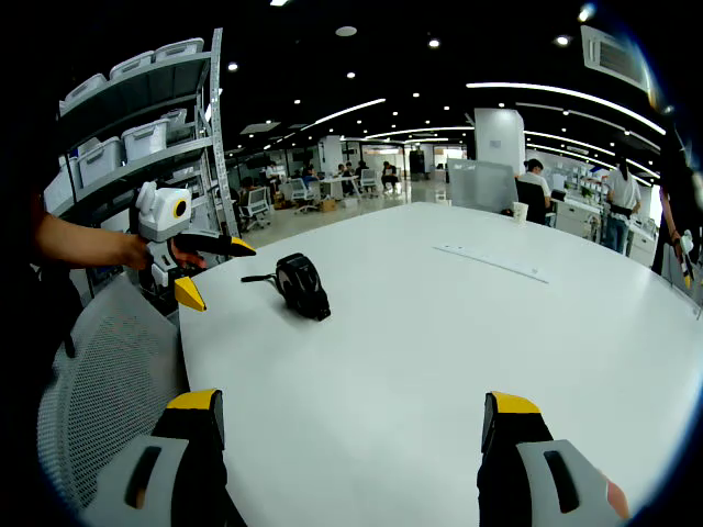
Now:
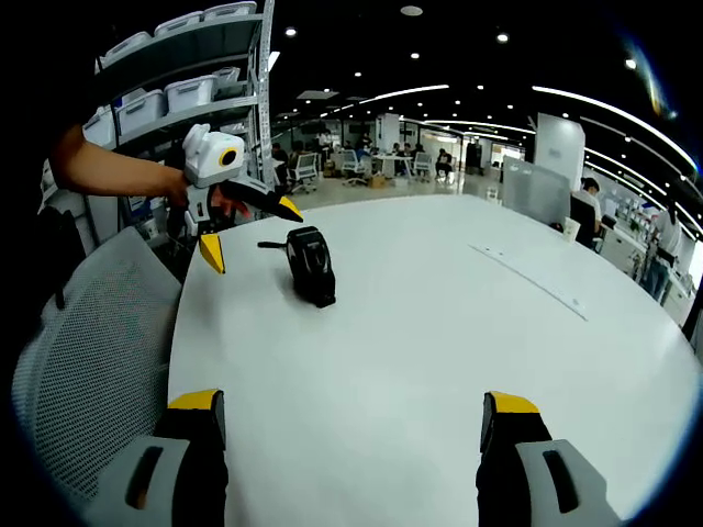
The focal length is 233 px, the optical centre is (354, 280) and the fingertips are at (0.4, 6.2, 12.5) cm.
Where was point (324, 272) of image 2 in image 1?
[316, 291]
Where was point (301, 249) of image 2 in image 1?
[294, 273]
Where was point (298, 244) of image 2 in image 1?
[290, 269]
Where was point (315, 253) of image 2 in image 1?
[308, 273]
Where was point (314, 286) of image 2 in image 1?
[310, 303]
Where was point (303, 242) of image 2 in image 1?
[295, 266]
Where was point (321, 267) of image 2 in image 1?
[313, 286]
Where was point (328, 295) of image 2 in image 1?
[324, 309]
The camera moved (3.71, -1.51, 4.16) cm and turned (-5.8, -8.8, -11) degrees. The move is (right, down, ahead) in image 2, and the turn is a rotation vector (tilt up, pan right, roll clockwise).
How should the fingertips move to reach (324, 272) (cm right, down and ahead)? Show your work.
In image 1: (316, 291)
Lens distortion: small
With the camera's turn undone = (316, 291) rotated by (5.8, 8.8, 11) degrees = (353, 264)
Shift in x = 353 - 324 = 29 px
Pixels from centre = 353 - 354 = -1 px
Depth = (focal length * move right - pixels from centre * move ahead) / shift = (233 * 3.71 - (-1) * 4.16) / 29 = (864.43 - (-4.16)) / 29 = 868.59 / 29 = 30.0 cm
Right of the camera = (x - centre x) * depth / focal length = (324 - 354) * 30.0 / 233 = -3.9 cm
Down from the camera = (y - centre y) * depth / focal length = (272 - 280) * 30.0 / 233 = -1.0 cm
Offset = (right, down, depth) - fingertips = (-3.9, -1.0, 30.0) - (0.4, 6.2, 12.5) = (-4.3, -7.2, 17.5) cm
Would the fingertips close on that exact spot? no
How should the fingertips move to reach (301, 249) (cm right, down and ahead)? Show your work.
In image 1: (294, 273)
Lens distortion: small
With the camera's turn undone = (294, 273) rotated by (5.8, 8.8, 11) degrees = (335, 242)
Shift in x = 335 - 301 = 34 px
Pixels from centre = 335 - 354 = -19 px
Depth = (focal length * move right - pixels from centre * move ahead) / shift = (233 * 3.71 - (-19) * 4.16) / 34 = (864.43 - (-79.04)) / 34 = 943.47 / 34 = 27.7 cm
Right of the camera ~ -6.4 cm
Down from the camera ~ -3.8 cm
Offset = (right, down, depth) - fingertips = (-6.4, -3.8, 27.7) - (0.4, 6.2, 12.5) = (-6.8, -10.0, 15.2) cm
Would the fingertips close on that exact spot? no
